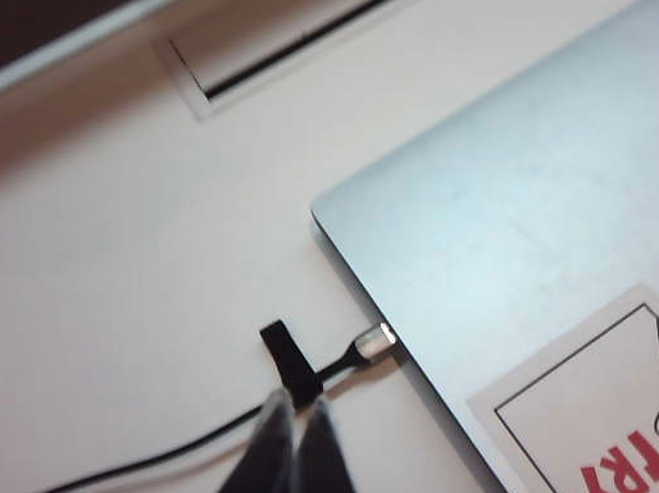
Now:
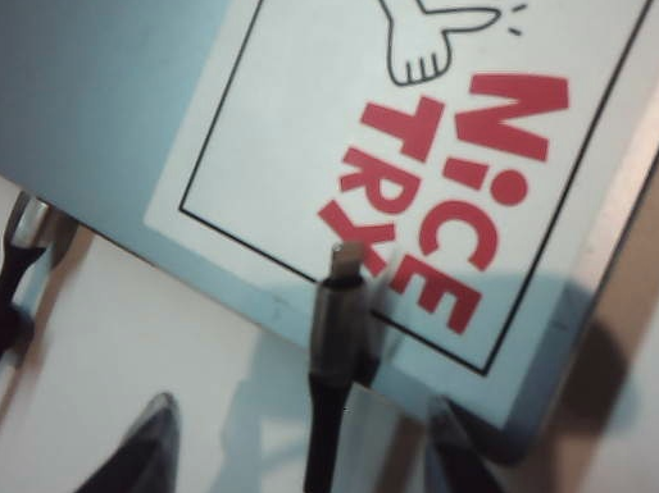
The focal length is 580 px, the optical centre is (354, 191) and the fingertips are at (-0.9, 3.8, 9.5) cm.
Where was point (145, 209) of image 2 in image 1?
[471, 394]
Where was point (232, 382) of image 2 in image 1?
out of view
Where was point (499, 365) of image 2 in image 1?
out of view
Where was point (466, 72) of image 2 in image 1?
out of view
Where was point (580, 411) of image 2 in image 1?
out of view
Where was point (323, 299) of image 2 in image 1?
out of view
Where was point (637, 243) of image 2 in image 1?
out of view
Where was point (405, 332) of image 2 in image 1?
out of view
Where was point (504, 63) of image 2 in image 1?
out of view
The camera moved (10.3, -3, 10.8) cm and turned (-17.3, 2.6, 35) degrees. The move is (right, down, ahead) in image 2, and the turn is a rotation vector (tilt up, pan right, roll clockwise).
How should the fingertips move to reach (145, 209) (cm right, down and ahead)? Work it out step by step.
In image 1: (471, 394)
Lens distortion: small
Corrected for the turn = (471, 394) rotated by (17.3, -2.6, -35) degrees = (481, 131)
Disparity in x = 481 - 145 = 336 px
Pixels from centre = 481 - 354 = 127 px
Depth = (focal length × move right - pixels from centre × move ahead) / disparity = (580 × 10.3 - 127 × 10.8) / 336 = (5974 - 1371.6) / 336 = 4602.4 / 336 = 13.7 cm
Right of the camera = (x - centre x) × depth / focal length = (145 - 354) × 13.7 / 580 = -4.9 cm
Down from the camera = (y - centre y) × depth / focal length = (209 - 191) × 13.7 / 580 = 0.4 cm
From the fingertips = (right, down, depth) - fingertips = (-4.9, 0.4, 13.7) - (-0.9, 3.8, 9.5) = (-4.0, -3.4, 4.2) cm
Would the fingertips close on that exact spot? no
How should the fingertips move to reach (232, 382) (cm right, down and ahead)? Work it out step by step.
In image 1: out of view, so can't triangulate
Estimated depth ≈ 14.6 cm
Right of the camera = (x - centre x) × depth / focal length = (232 - 354) × 14.6 / 580 = -3.1 cm
Down from the camera = (y - centre y) × depth / focal length = (382 - 191) × 14.6 / 580 = 4.8 cm
From the fingertips = (right, down, depth) - fingertips = (-3.1, 4.8, 14.6) - (-0.9, 3.8, 9.5) = (-2.2, 1.0, 5.1) cm
Would the fingertips close on that exact spot? no
